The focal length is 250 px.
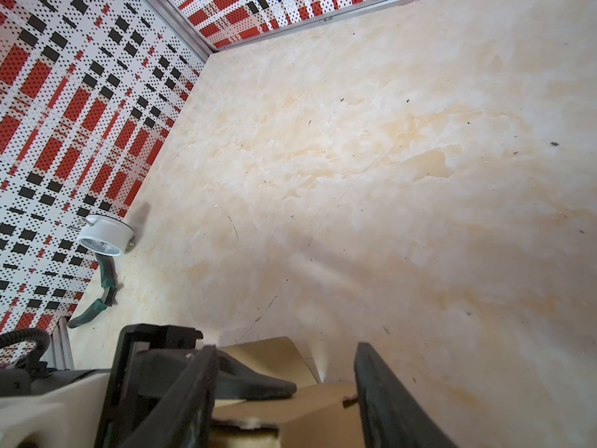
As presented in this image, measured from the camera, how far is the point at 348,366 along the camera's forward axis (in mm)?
213

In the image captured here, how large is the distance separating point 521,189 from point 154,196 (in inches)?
22.85

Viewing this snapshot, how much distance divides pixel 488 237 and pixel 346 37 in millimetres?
310

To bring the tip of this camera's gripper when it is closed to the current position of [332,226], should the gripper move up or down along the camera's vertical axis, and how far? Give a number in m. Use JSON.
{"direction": "up", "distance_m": 0.047}

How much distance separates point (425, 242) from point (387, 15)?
287mm

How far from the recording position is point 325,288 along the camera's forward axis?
0.811ft

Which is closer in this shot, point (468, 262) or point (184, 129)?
point (468, 262)

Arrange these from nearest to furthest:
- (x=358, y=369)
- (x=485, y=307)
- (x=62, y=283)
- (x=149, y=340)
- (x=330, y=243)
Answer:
(x=358, y=369) < (x=149, y=340) < (x=485, y=307) < (x=330, y=243) < (x=62, y=283)

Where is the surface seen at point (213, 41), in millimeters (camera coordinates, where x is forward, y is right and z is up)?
(625, -219, 440)

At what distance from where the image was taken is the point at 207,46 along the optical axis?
0.64 metres

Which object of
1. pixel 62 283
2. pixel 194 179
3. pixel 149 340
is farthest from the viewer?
pixel 62 283

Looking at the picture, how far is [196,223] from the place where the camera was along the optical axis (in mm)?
405

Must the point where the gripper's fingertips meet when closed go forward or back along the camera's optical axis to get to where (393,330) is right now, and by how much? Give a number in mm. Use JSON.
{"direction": "forward", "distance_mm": 109}

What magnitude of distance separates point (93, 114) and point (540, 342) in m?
0.77

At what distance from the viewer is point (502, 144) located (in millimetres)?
207

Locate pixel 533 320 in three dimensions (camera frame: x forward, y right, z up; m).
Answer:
(0.166, 0.145, -0.056)

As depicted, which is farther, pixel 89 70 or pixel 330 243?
pixel 89 70

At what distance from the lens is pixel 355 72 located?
32.1cm

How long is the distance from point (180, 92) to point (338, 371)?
0.72 metres

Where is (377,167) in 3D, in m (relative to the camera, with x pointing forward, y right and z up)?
(0.260, 0.080, 0.054)

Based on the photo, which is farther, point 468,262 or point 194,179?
point 194,179

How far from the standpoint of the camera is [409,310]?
0.667 ft

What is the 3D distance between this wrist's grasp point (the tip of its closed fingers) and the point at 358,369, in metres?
0.03

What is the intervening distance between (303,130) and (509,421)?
0.31 metres

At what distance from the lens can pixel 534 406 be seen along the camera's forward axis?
15.5 cm

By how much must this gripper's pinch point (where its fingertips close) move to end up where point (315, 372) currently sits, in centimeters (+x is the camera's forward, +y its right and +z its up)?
(13.1, 2.1, -7.4)

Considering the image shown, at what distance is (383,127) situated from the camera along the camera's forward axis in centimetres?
27.1
